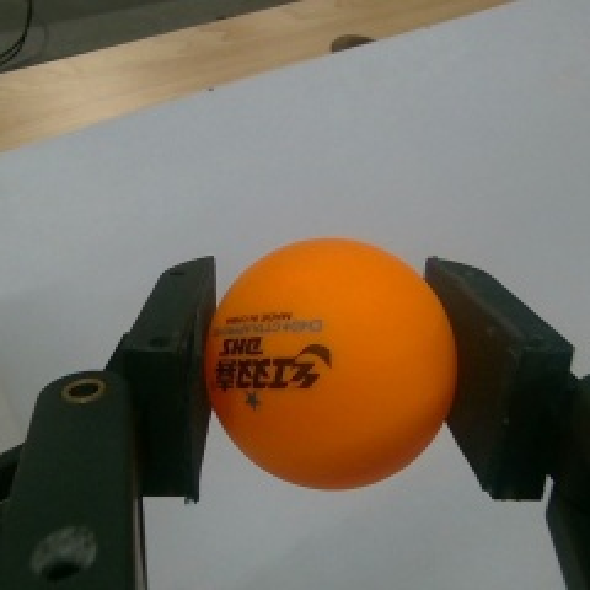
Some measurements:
- distance camera to the orange ball located at x=333, y=355 (mm): 79
- the orange ball located at x=333, y=355 measured width (mm): 41
